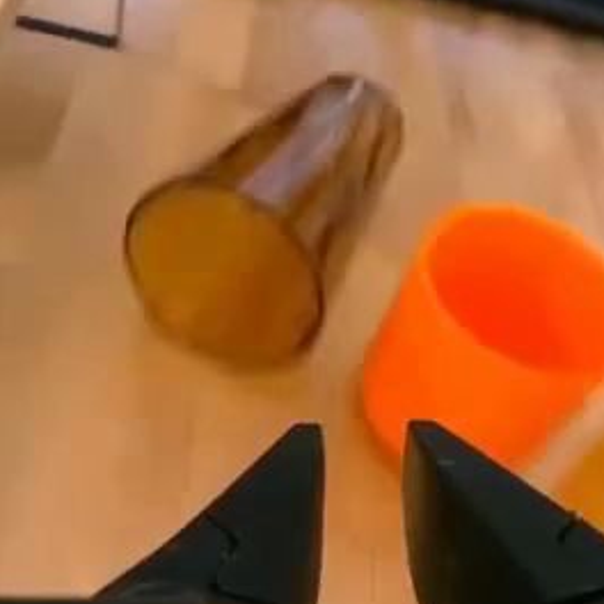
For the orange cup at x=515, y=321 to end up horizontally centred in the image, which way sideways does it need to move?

left

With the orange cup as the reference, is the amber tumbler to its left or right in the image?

left

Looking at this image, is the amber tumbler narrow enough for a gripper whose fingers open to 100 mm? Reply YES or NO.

YES

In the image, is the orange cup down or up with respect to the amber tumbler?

down

